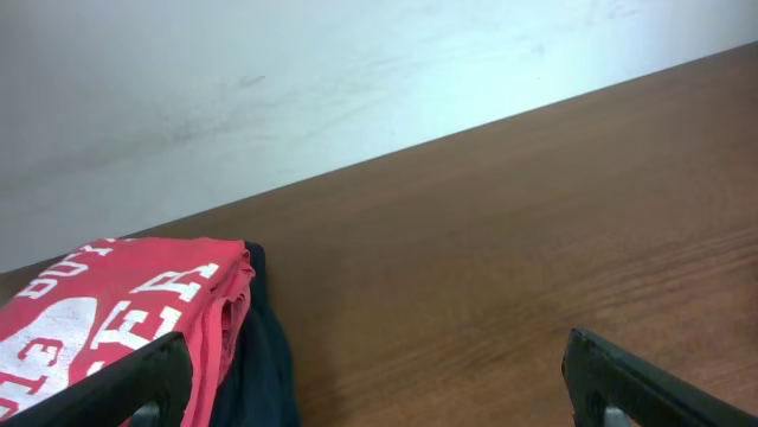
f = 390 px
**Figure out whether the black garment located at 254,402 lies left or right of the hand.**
For the black garment located at 254,402, it's left.

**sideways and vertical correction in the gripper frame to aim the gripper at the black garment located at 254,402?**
Move the gripper 8 cm to the left and 15 cm down.

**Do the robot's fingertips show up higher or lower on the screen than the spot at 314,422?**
The robot's fingertips are higher in the image.

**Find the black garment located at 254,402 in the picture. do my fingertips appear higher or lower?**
In the picture, the fingertips appear higher than the black garment located at 254,402.

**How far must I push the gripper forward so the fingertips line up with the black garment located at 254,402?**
10 cm in the pointing direction.

